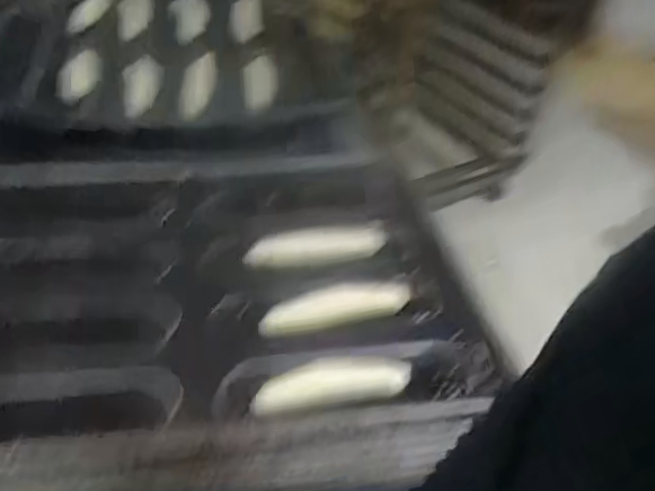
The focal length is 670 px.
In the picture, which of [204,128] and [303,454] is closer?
[303,454]

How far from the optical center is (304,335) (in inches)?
23.67

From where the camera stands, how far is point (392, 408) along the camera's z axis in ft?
1.70

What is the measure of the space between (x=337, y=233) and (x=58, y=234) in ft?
0.96

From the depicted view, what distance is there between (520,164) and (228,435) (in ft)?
7.27

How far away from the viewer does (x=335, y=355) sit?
0.58m

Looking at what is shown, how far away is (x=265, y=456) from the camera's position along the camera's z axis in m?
0.51

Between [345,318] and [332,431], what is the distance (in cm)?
13.2

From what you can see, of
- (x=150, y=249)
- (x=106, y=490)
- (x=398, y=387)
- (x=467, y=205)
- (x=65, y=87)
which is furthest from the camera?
(x=467, y=205)

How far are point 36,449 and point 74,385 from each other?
0.249ft

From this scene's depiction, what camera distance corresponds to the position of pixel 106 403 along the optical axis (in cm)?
54.3

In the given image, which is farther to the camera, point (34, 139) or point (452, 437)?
point (34, 139)

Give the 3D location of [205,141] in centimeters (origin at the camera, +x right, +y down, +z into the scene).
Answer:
(-17.3, -14.8, 95.4)

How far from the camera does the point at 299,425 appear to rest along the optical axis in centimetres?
51.3

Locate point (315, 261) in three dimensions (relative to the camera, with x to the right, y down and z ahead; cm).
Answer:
(-1.3, 1.7, 70.4)

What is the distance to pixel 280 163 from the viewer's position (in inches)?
32.20

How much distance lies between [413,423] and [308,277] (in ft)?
0.69

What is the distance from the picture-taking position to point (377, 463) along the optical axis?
0.54 meters

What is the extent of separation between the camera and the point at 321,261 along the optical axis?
0.70m

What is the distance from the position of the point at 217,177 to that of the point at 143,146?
0.20 meters

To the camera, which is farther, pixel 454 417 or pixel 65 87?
pixel 65 87

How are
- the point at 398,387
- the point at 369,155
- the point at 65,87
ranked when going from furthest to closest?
the point at 369,155 → the point at 65,87 → the point at 398,387

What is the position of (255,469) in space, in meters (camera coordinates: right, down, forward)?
(-0.055, 0.172, 0.514)
